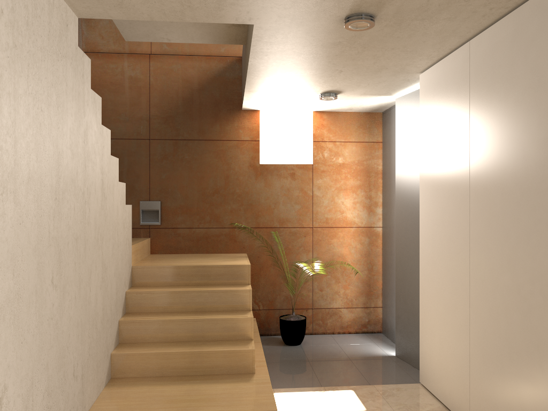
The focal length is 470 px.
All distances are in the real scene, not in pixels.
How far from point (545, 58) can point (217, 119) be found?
3.54 metres

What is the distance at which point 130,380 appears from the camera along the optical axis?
340cm

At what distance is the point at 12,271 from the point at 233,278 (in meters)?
2.52

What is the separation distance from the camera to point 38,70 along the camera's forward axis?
7.00 ft

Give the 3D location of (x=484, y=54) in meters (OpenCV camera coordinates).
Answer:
(1.26, -0.91, 2.85)

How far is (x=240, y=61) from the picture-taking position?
5280mm

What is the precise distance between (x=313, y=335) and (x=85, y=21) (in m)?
4.30

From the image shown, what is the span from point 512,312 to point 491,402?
611mm

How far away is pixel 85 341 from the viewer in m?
2.83

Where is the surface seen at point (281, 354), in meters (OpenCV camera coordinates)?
(0.08, 1.46, 4.67)

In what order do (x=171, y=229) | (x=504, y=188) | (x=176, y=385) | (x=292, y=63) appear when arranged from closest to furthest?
(x=504, y=188), (x=176, y=385), (x=292, y=63), (x=171, y=229)

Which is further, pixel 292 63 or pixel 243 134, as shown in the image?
pixel 243 134

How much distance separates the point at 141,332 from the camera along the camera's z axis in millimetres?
3710

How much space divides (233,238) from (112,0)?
3.17 metres

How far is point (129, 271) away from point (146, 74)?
2.27 metres

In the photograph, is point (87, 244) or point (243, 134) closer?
point (87, 244)

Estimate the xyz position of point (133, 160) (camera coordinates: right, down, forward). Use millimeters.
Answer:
(-1530, -493, 5170)

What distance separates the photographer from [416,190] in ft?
14.0

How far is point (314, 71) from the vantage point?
3.79 m

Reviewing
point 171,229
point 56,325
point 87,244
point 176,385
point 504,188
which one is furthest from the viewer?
point 171,229

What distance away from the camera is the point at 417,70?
374 cm

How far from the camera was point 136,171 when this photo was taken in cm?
517
